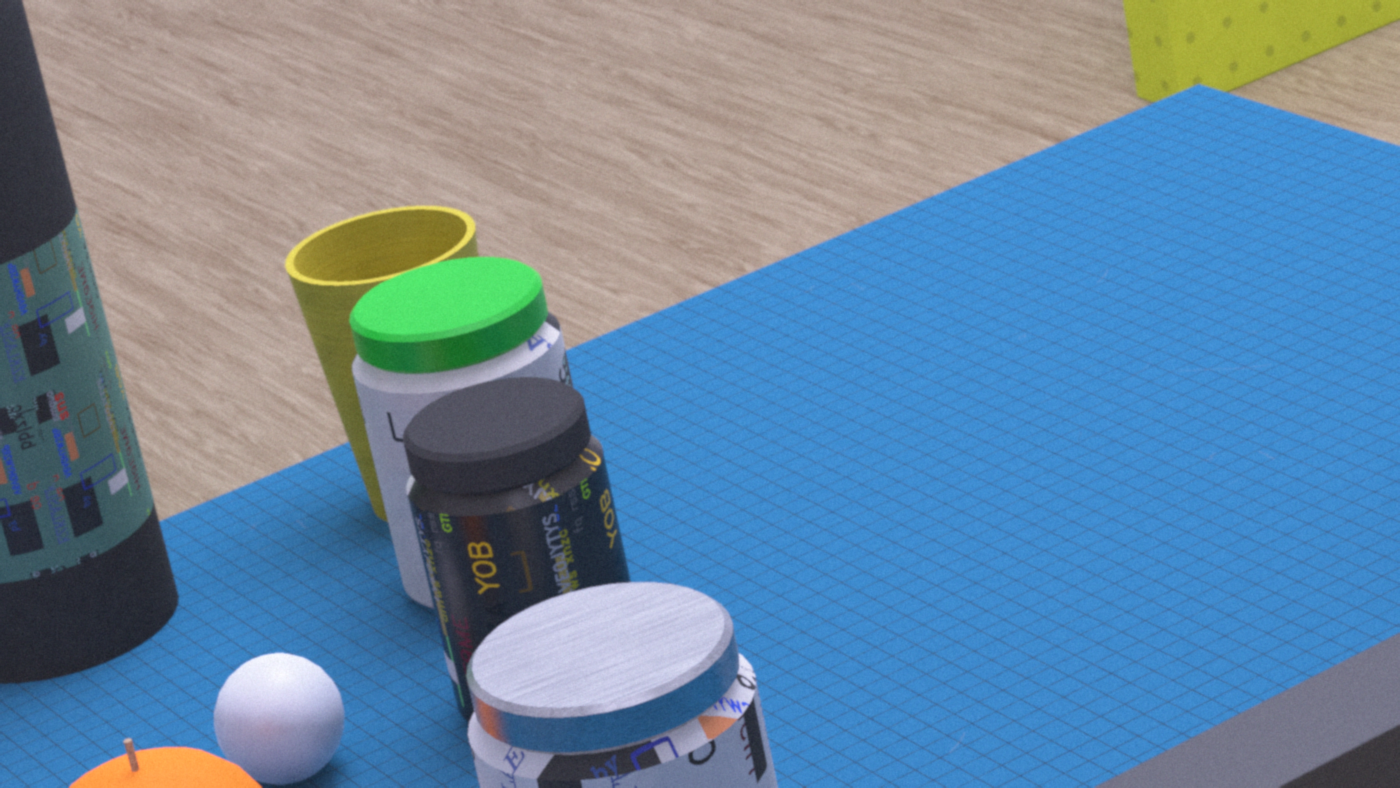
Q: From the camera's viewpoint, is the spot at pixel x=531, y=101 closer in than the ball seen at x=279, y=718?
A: no
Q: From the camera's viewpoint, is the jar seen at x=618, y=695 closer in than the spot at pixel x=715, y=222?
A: yes
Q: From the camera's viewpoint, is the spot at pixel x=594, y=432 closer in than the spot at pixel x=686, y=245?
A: yes
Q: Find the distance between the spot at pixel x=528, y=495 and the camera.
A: approx. 1.35 m
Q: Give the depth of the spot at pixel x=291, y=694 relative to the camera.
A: approx. 1.37 m
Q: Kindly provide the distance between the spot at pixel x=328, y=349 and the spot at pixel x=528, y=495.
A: approx. 0.21 m
